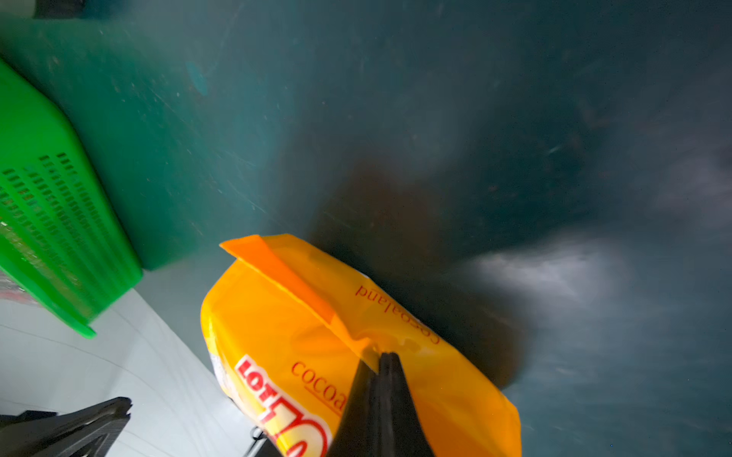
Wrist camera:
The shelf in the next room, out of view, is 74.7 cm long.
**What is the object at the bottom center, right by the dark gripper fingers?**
A yellow-orange snack packet

**Check whether the point at (523, 298) lies at a greater depth than the point at (536, 131). Write 1 for yes and 0 for no.**
1

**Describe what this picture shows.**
A gripper's dark fingers are at a yellow-orange snack packet on a dark, shiny surface, with a green slotted plastic container off to one side.

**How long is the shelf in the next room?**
74.7 cm

**What is the depth value of the point at (143, 257) in mm? A rough figure will do.**
386 mm.

**does the point at (450, 20) sit closer to the lens than the yellow-orange candy bag seen at (297, 337) does
Write 1 for yes and 0 for no.**
1

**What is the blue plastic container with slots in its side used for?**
It's green, not blue; its use isn't shown.

